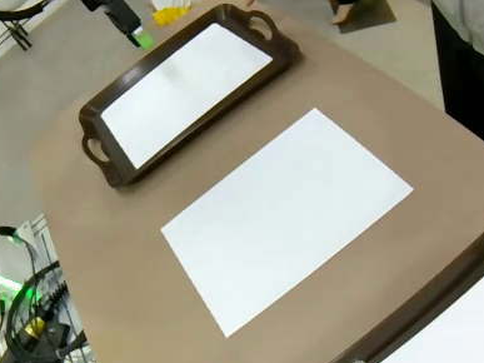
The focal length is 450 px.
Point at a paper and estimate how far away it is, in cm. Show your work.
Position in the image: (277, 218)
Edge pixels: (194, 283), (364, 149)
Size in the image = sqrt((364 - 194)^2 + (283 - 149)^2) = 216 px
True size: about 29.2 cm
Distance = focal length * true size / size in the image = 450 * 29.2 / 216 = 60.8 cm
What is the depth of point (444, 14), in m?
0.612
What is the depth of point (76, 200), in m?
0.786
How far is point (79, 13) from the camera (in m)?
3.344
